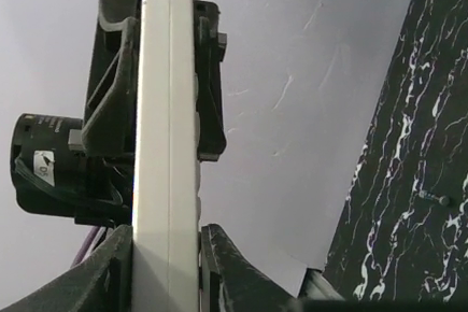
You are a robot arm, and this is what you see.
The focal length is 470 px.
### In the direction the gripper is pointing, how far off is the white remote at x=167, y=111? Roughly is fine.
33 millimeters.

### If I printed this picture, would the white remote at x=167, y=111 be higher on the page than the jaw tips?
Yes.

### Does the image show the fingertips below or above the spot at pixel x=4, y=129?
Below.

